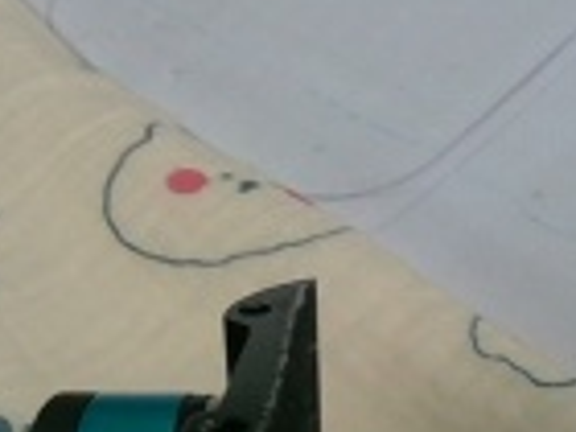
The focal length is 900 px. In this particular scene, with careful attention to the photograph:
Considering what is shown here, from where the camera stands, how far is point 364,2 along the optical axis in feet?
0.726

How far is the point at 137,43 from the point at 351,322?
0.416ft

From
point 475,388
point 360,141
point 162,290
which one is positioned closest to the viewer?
point 475,388

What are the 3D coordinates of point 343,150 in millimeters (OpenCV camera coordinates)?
(12, -14, 192)

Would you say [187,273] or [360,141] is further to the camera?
[360,141]

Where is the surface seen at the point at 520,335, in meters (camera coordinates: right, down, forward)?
(0.040, 0.021, 0.150)

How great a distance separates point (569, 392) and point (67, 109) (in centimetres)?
12.1

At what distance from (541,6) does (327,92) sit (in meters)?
0.051

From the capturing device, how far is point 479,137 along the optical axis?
0.597 feet

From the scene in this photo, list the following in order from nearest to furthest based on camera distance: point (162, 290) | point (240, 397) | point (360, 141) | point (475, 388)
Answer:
point (240, 397)
point (475, 388)
point (162, 290)
point (360, 141)

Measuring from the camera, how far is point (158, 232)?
0.164 m

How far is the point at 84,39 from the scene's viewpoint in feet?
0.817

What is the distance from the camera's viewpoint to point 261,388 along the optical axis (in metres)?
0.075

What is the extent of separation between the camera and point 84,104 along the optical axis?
0.636 feet

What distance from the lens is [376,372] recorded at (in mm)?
133

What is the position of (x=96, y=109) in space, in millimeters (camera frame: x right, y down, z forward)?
(-39, -21, 193)

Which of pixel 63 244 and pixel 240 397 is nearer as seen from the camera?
pixel 240 397

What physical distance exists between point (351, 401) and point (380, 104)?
8.5cm

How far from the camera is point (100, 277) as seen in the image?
16.2 centimetres

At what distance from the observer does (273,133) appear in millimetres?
202

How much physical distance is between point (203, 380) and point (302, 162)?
73 mm
